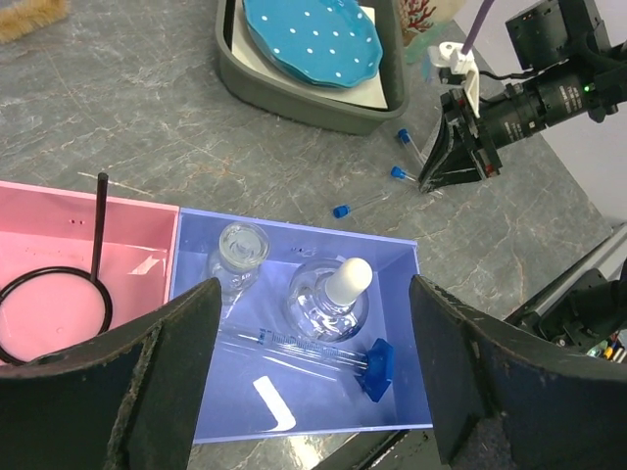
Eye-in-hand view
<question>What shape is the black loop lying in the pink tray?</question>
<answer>The black loop is round, like a ring.</answer>
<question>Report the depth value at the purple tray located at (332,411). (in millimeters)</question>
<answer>The camera is 350 mm from the purple tray located at (332,411).</answer>
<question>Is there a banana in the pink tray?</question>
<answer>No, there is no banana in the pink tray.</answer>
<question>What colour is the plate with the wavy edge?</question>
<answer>The plate is blue with small white dots.</answer>
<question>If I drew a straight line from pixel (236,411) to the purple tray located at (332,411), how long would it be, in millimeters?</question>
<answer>Approximately 88 mm.</answer>
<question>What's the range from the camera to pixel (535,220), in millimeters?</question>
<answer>Looks like 604 mm.</answer>
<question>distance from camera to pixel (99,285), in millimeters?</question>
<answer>Depth: 318 mm.</answer>
